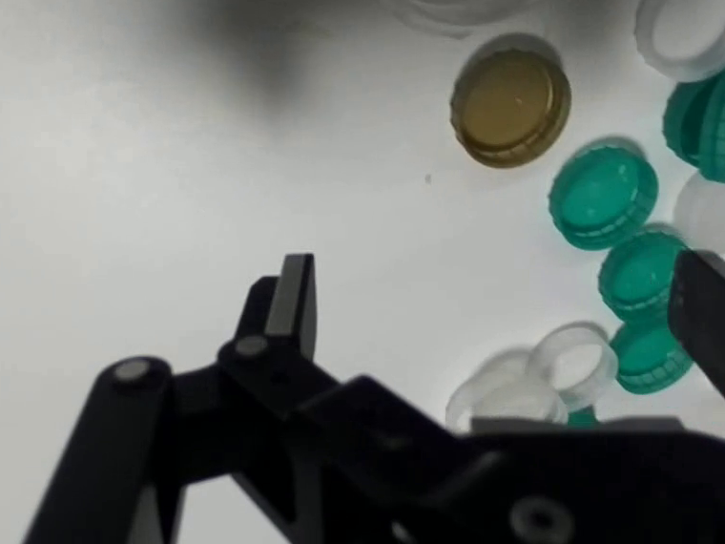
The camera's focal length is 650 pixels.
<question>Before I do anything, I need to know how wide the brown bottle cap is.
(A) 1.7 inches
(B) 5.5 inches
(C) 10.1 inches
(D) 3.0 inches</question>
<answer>A</answer>
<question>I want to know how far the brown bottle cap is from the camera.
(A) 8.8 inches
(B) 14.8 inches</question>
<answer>A</answer>
